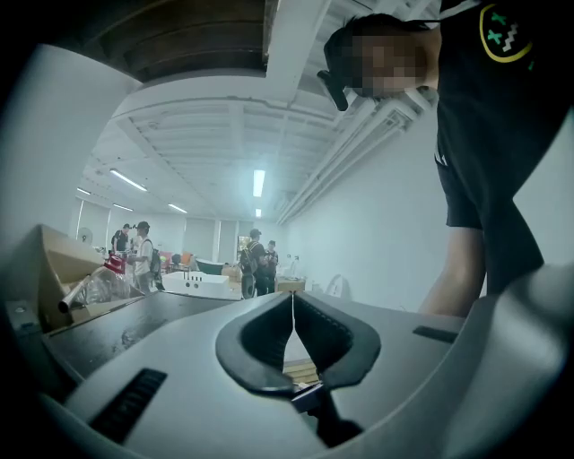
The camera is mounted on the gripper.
(1) How far away does the point at column 227, row 189 sit from the point where this was shot?
1. 6.61 m 2. 3.37 m
Solution: 2
(2) Camera distance of the point at column 268, row 196?
1. 3.82 m 2. 1.92 m
Solution: 1
(3) Depth of the point at column 273, row 234 from the viewer?
1. 7.06 m 2. 5.02 m 3. 2.55 m 4. 3.58 m
Solution: 2
(4) Camera distance of the point at column 316, row 189?
1. 13.38 m 2. 2.77 m 3. 6.09 m 4. 29.40 m
Solution: 2
